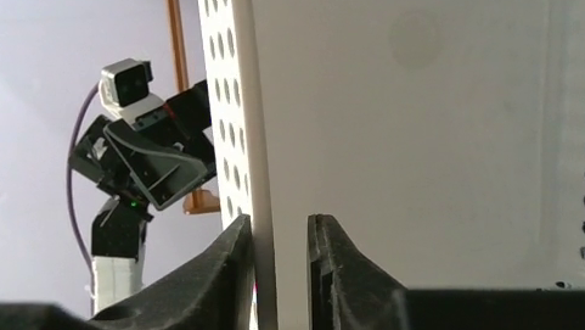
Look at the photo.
For this frame, decide whether the end effector is aligned with the white basket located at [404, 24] to within 4.3 centimeters.
no
Along the gripper's pointing direction, would the white basket lie beyond a 20 centimeters advance?
no
